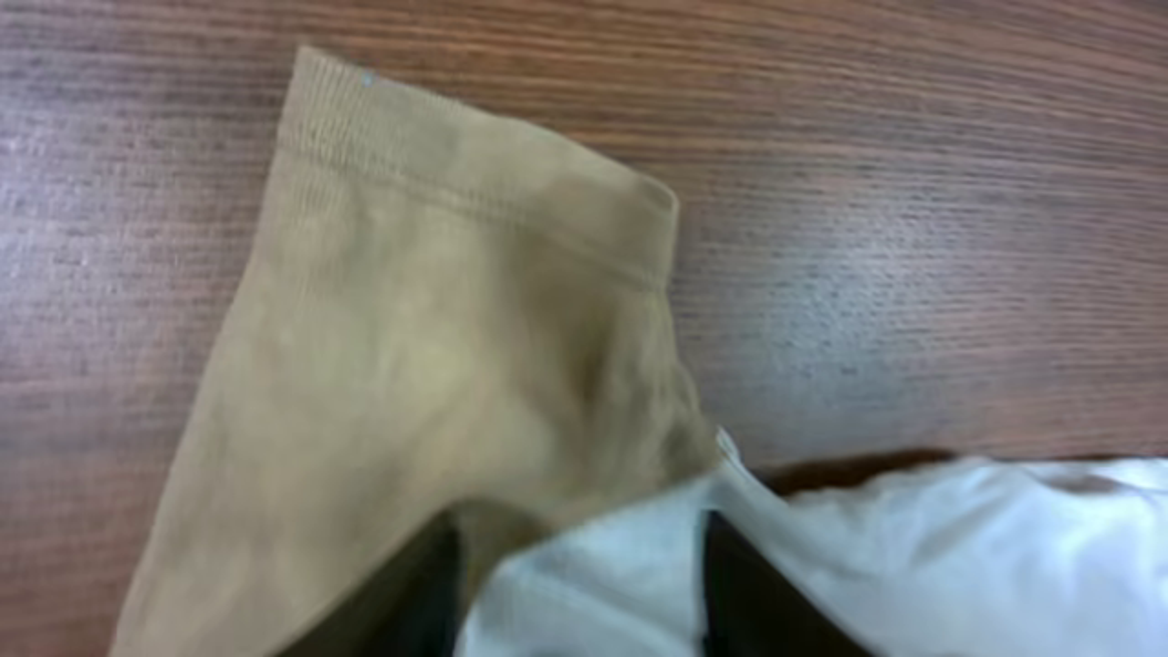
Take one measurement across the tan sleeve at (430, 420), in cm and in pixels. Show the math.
True size ≈ 8.2 cm
Edges: (212, 352), (654, 491)
Apparent size = √((654 - 212)² + (491 - 352)²) = 463 px
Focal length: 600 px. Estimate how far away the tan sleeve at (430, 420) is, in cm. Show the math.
Distance = focal length · true size / apparent size = 600 · 8.2 / 463 = 10.6 cm
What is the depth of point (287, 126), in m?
0.095
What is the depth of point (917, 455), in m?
0.149
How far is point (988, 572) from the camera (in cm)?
15.7
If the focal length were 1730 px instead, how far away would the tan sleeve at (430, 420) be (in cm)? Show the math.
Distance = focal length · true size / apparent size = 1730 · 8.2 / 463 = 30.6 cm
